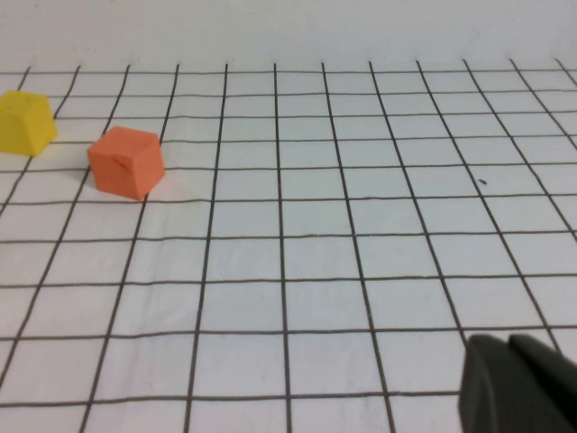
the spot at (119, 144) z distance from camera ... 33 centimeters.
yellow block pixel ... (22, 122)
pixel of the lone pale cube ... Not visible.
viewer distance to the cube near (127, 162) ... 32 centimeters.
